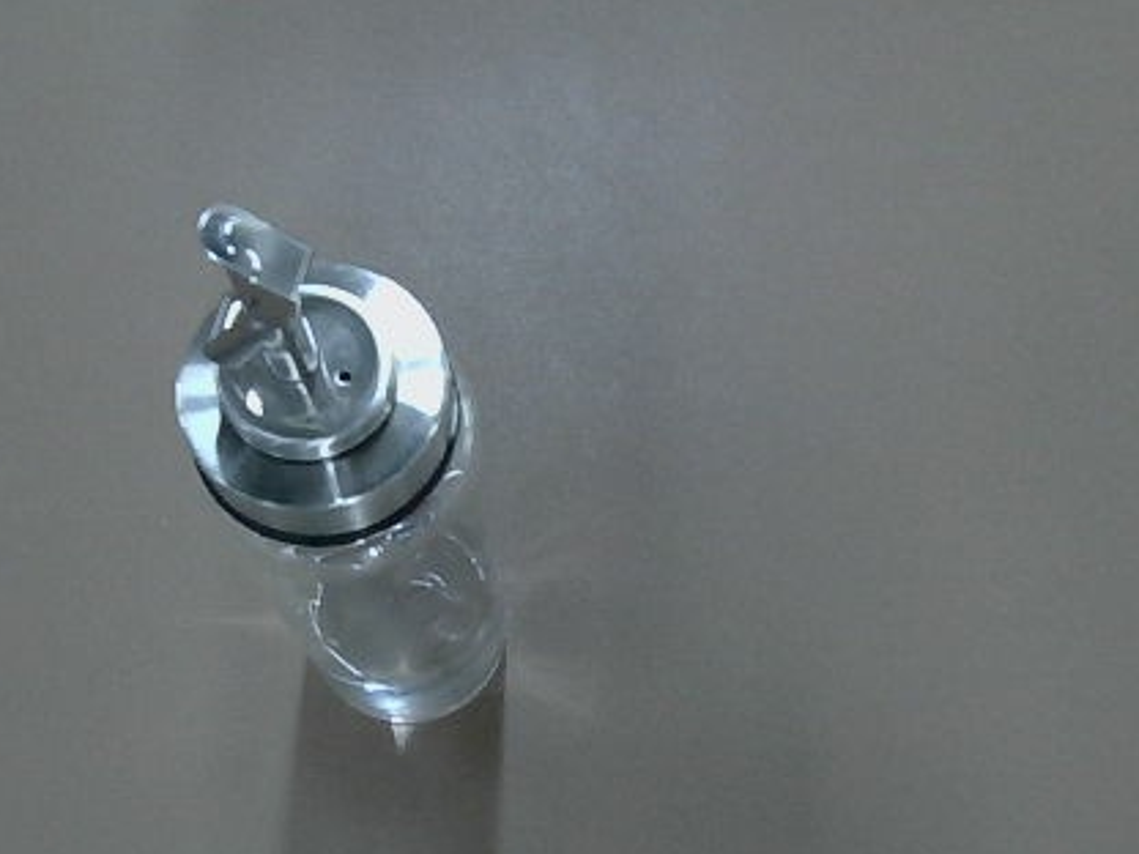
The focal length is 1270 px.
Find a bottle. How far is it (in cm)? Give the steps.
Pixel: (324, 414)
Edge pixels: (228, 511), (466, 392)
Size in the image = sqrt((466 - 228)^2 + (511 - 392)^2) = 266 px
Real size: about 5.0 cm
Depth = focal length * real size / size in the image = 1270 * 5.0 / 266 = 23.9 cm
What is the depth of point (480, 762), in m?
0.38
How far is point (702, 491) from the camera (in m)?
0.40
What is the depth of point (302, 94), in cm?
45.2
